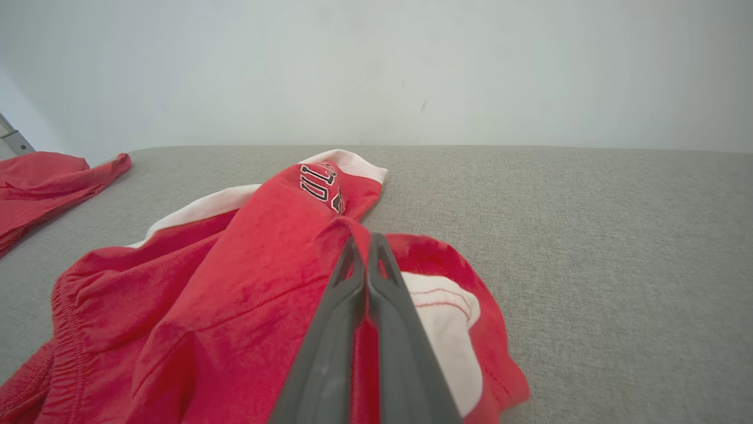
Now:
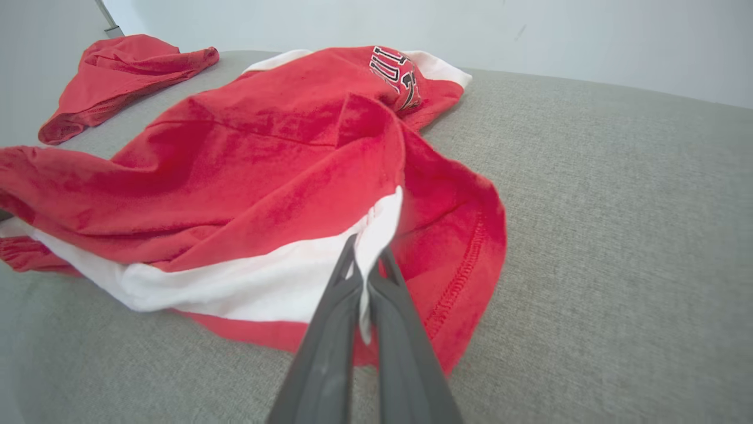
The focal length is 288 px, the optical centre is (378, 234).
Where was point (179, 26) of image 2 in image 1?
[85, 124]
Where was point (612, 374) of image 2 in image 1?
out of view
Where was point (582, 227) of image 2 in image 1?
[513, 323]
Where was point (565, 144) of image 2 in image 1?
[481, 227]
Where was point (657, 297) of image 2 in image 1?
[594, 389]
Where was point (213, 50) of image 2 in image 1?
[123, 157]
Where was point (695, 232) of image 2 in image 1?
[611, 305]
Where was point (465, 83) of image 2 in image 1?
[382, 178]
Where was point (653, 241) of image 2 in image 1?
[578, 324]
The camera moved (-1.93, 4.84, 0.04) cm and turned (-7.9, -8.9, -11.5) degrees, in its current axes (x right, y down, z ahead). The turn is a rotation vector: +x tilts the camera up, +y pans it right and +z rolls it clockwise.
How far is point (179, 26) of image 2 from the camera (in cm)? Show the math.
Match in image 1: (85, 124)
Lens distortion: too large to triangulate
Depth ≈ 80.5 cm
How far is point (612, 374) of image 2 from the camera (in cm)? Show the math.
Match in image 1: out of view, so can't triangulate
Depth ≈ 11.2 cm
